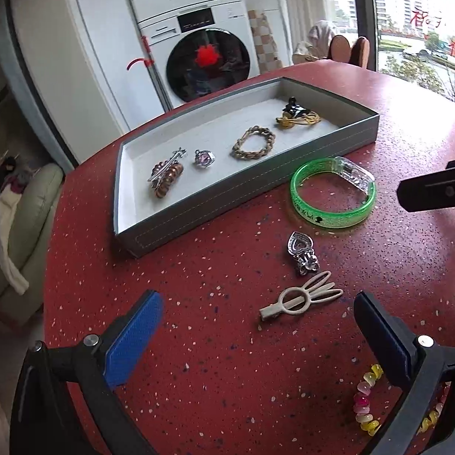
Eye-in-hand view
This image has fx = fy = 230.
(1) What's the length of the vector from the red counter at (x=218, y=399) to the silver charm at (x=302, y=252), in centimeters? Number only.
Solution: 11.4
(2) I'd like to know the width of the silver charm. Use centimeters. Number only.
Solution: 1.8
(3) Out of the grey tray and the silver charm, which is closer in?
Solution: silver charm
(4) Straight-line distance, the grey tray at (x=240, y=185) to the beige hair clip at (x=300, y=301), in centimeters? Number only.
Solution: 10.3
